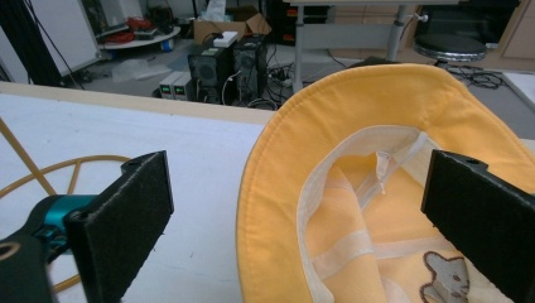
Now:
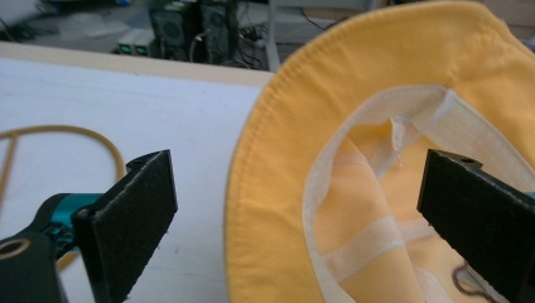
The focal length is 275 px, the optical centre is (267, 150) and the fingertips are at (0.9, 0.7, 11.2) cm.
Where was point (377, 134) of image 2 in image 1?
[364, 168]
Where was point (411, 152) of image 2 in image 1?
[392, 181]
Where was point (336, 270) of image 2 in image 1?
[319, 271]
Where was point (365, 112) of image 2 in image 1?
[353, 143]
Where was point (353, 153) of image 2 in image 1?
[341, 180]
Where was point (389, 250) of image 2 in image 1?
[361, 255]
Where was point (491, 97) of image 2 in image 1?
[456, 141]
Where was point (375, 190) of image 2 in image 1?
[355, 207]
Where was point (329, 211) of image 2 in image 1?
[317, 223]
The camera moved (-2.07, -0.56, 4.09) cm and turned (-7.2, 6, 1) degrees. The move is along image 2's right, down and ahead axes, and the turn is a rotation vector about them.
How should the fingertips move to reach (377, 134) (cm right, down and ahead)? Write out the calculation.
Match in image 1: (364, 168)
Lens distortion: small
Corrected for the turn = (364, 168) rotated by (7.2, -6, -1) degrees = (333, 132)
Parallax in x = 333 - 377 = -44 px
Pixels from centre = 333 - 267 = 66 px
Depth = (focal length * move right - pixels from centre * move ahead) / parallax = (275 * (-2.07) - 66 * 4.09) / (-44) = (-569.25 - 269.94) / (-44) = -839.19 / (-44) = 19.1 cm
Right of the camera = (x - centre x) * depth / focal length = (377 - 267) * 19.1 / 275 = 7.6 cm
Down from the camera = (y - centre y) * depth / focal length = (134 - 150) * 19.1 / 275 = -1.1 cm
Offset = (right, down, depth) - fingertips = (7.6, -1.1, 19.1) - (0.9, 0.7, 11.2) = (6.7, -1.8, 7.9) cm
Between the fingers? no
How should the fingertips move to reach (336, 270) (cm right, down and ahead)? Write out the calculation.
Match in image 1: (319, 271)
Lens distortion: small
Corrected for the turn = (319, 271) rotated by (7.2, -6, -1) degrees = (290, 230)
Parallax in x = 290 - 336 = -46 px
Pixels from centre = 290 - 267 = 23 px
Depth = (focal length * move right - pixels from centre * move ahead) / parallax = (275 * (-2.07) - 23 * 4.09) / (-46) = (-569.25 - 94.07) / (-46) = -663.32 / (-46) = 14.4 cm
Right of the camera = (x - centre x) * depth / focal length = (336 - 267) * 14.4 / 275 = 3.6 cm
Down from the camera = (y - centre y) * depth / focal length = (270 - 150) * 14.4 / 275 = 6.3 cm
Offset = (right, down, depth) - fingertips = (3.6, 6.3, 14.4) - (0.9, 0.7, 11.2) = (2.7, 5.6, 3.2) cm
Between the fingers? no
